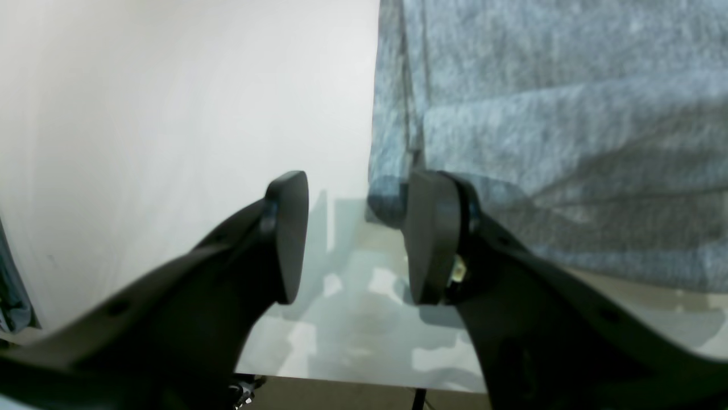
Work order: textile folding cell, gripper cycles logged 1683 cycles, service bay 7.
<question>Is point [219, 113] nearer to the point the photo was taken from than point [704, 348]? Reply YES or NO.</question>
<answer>NO</answer>
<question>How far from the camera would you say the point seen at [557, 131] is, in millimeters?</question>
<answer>133</answer>
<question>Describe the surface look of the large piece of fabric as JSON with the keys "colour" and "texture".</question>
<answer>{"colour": "grey-blue", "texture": "mottled, heathered"}</answer>
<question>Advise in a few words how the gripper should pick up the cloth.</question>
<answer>Pinch an edge gently and lift slowly.</answer>
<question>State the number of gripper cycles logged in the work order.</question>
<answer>1683 cycles</answer>
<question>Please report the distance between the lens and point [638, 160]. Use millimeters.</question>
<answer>127</answer>
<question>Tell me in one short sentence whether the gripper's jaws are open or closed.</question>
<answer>The gripper's jaws are open, with a gap between them.</answer>
